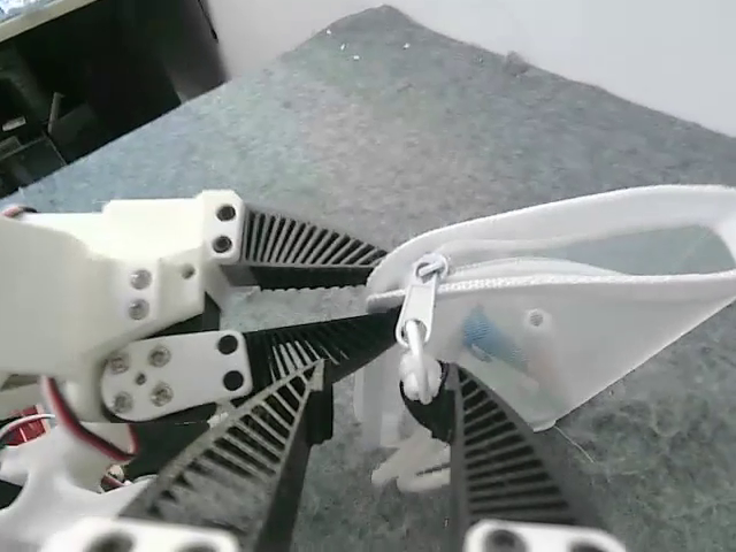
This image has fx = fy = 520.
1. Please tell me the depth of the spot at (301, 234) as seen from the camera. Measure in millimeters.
188mm
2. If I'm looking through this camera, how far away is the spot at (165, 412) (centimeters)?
15.8cm
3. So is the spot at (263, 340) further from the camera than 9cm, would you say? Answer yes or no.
yes
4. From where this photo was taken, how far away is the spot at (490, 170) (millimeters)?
495mm
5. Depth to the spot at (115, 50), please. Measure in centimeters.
134.9cm
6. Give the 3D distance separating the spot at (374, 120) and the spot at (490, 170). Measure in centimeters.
15.9cm
